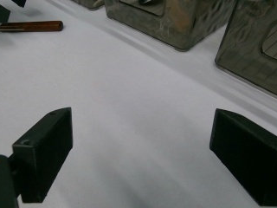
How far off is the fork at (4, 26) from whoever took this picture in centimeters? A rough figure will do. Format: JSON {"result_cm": 27}
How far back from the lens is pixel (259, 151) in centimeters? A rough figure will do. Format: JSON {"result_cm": 7}
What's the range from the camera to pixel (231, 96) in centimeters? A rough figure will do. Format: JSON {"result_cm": 17}
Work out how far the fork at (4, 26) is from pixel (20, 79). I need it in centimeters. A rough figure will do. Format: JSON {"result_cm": 13}
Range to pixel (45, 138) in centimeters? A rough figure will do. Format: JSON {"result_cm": 7}
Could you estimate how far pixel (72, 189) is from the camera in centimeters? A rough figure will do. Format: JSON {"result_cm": 13}
